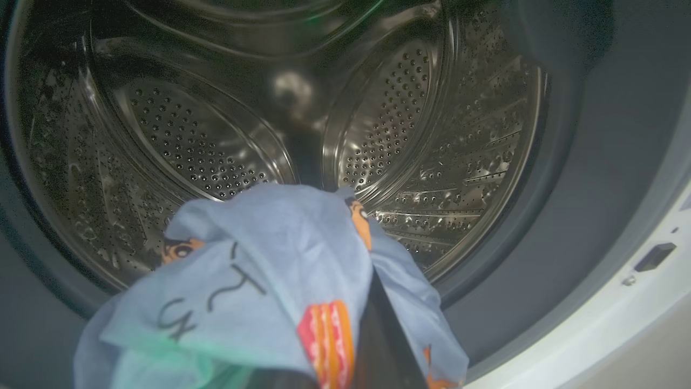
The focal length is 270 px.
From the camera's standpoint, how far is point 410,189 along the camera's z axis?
45.6 centimetres

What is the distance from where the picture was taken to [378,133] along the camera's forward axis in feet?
1.46

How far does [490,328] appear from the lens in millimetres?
190

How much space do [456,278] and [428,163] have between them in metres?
0.24

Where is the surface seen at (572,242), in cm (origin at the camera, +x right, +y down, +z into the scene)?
(13.4, 3.2, 14.9)

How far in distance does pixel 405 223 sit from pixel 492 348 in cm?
25.5

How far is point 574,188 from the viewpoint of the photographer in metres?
0.14

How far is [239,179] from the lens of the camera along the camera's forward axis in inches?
17.80

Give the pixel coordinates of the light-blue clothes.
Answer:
[270,270]

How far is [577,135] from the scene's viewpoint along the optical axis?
0.13 metres

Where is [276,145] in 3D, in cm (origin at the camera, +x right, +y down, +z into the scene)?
(-11.2, -7.0, 44.5)

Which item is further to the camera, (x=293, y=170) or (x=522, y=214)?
(x=293, y=170)

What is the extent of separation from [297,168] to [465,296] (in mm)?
330

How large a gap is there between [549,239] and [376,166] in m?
0.33

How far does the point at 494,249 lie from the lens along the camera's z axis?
0.20 meters

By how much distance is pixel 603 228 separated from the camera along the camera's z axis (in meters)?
0.13

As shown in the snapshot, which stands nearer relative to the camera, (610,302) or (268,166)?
(610,302)

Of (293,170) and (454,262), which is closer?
(454,262)
